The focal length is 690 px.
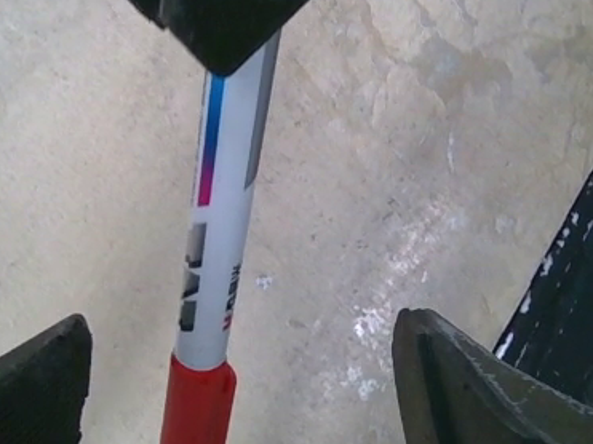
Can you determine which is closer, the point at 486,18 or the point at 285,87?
the point at 285,87

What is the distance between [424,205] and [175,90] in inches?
4.45

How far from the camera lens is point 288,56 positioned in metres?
0.283

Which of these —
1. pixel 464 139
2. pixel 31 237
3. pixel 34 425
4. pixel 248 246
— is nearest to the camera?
pixel 34 425

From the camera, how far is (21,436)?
96 millimetres

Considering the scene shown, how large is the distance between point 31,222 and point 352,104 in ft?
0.444

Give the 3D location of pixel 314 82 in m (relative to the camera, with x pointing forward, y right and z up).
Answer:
(0.284, 0.007, 0.058)

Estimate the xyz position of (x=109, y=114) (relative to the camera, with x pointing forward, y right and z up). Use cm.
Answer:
(26.1, -7.2, 4.1)

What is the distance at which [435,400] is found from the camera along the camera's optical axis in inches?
4.30

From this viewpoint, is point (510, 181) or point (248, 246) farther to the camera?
point (510, 181)

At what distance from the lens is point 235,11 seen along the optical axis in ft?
0.270

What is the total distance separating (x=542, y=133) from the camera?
1.015 feet

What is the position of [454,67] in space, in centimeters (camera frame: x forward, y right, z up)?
(30.2, 7.0, 6.8)

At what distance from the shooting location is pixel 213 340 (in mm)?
114

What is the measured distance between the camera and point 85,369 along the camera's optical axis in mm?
129

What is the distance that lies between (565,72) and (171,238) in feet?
0.641

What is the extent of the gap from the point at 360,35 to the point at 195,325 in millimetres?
209

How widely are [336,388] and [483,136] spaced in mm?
126

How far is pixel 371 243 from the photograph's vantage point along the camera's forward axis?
282 millimetres

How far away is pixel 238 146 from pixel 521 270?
0.228 metres

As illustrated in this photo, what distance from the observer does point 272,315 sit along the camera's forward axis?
268 millimetres

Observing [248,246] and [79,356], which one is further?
[248,246]

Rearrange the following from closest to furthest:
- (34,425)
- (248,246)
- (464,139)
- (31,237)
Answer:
(34,425) < (31,237) < (248,246) < (464,139)
